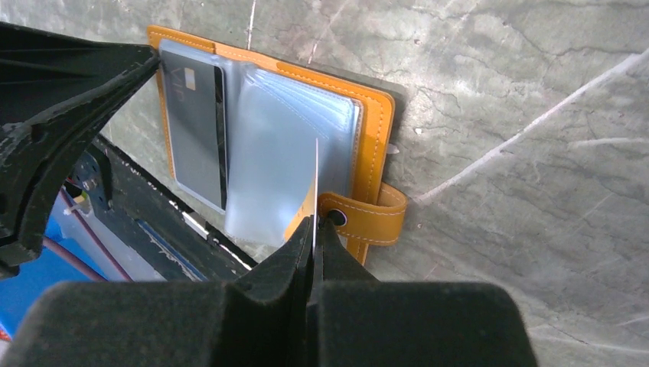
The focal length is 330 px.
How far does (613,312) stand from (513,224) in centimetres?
4.5

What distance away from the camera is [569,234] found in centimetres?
11.6

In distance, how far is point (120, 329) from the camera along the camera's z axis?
30 millimetres

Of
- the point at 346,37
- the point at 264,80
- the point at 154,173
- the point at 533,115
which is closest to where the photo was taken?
the point at 533,115

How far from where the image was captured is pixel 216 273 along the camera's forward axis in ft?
0.919

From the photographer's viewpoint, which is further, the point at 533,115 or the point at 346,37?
the point at 346,37

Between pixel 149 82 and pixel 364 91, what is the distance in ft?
0.537

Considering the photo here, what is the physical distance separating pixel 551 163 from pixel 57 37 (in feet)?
0.739

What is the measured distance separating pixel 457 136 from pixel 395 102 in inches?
1.07

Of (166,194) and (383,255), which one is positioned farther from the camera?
(166,194)

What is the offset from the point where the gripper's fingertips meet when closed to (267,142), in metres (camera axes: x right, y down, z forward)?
(-0.025, -0.038, 0.015)

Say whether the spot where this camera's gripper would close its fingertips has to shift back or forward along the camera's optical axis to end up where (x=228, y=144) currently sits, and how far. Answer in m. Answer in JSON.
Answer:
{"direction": "forward", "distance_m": 0.032}

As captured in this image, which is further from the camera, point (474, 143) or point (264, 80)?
point (264, 80)

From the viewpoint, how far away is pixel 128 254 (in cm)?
38.0

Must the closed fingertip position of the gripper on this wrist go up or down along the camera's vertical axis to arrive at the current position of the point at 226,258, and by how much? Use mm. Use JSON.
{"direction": "down", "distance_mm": 42}

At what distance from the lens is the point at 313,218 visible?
0.455 ft

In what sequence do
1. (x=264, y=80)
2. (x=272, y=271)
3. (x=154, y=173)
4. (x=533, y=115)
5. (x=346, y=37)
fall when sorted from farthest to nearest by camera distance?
(x=154, y=173), (x=264, y=80), (x=346, y=37), (x=533, y=115), (x=272, y=271)

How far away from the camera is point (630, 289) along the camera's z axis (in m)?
0.113

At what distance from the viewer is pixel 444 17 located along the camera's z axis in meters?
0.110

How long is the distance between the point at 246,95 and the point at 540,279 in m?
0.151

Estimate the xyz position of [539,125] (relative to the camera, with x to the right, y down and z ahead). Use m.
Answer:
(0.068, -0.018, 0.107)

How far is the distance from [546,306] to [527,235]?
3.3cm

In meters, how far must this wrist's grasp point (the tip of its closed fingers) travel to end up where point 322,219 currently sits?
0.009

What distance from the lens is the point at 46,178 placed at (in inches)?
5.74

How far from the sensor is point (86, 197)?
1.268ft

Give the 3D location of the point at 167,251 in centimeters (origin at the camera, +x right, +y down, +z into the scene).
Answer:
(-15.2, 6.5, 30.9)

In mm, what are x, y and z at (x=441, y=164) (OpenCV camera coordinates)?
(44, -7, 132)
